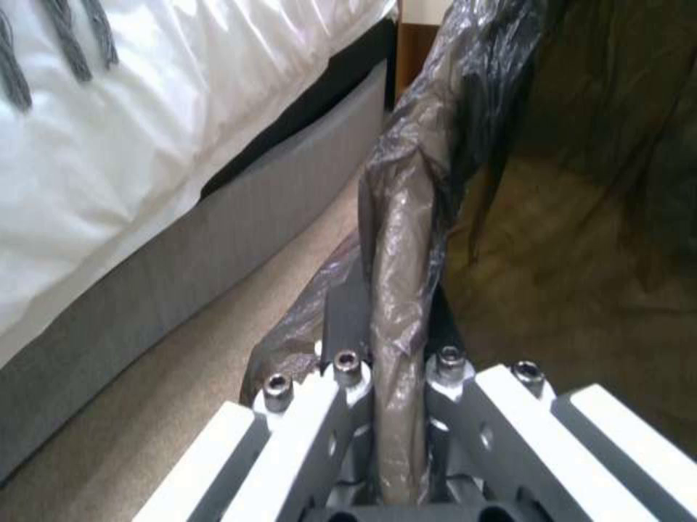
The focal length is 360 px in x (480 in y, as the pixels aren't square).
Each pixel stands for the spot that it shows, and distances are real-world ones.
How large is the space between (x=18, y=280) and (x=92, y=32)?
0.219 m

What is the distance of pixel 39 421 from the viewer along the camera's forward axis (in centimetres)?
52.6

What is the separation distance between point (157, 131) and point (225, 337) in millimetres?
327

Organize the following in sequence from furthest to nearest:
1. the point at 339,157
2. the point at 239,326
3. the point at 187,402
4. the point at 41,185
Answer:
the point at 339,157 > the point at 239,326 > the point at 187,402 > the point at 41,185

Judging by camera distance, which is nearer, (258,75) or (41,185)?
(41,185)

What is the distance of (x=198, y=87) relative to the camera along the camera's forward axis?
532 millimetres

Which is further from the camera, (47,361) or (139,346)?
(139,346)

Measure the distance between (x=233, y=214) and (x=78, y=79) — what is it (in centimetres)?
38.5

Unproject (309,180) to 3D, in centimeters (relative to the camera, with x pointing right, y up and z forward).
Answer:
(-10.7, 17.1, 97.4)

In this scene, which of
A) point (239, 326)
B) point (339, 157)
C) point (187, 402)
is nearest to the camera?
point (187, 402)

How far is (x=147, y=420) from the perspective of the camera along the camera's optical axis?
1.899 ft

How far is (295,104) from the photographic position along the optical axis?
0.900 meters

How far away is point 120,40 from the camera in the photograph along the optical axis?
1.388 ft

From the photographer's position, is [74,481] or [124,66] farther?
[74,481]

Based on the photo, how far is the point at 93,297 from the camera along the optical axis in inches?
21.81

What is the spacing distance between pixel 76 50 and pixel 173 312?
41.2 cm

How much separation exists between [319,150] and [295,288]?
34.0cm

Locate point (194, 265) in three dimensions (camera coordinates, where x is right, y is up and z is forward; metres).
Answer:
(-0.315, -0.002, 0.724)

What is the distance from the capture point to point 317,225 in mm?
1036

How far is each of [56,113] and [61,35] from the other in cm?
6.1

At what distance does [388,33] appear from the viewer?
1420 mm

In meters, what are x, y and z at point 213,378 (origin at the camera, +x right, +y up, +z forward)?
(-0.242, -0.154, 0.631)

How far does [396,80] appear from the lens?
1579 mm
